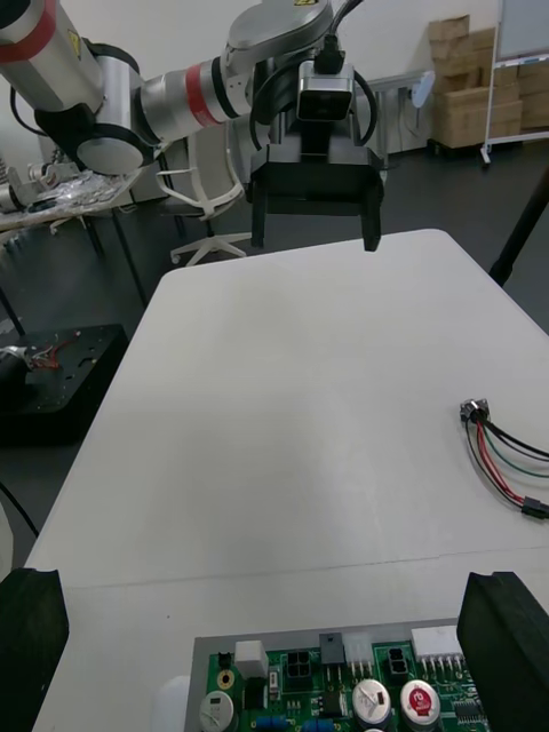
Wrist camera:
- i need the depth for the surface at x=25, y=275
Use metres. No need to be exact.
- 3.83 m
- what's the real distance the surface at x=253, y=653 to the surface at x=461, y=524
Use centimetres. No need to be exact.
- 30 cm
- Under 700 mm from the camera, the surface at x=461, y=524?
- Yep
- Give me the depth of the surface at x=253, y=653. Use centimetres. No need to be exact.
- 23 cm
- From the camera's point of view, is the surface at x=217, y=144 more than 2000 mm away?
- Yep
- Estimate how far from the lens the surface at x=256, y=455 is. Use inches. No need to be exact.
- 23 in
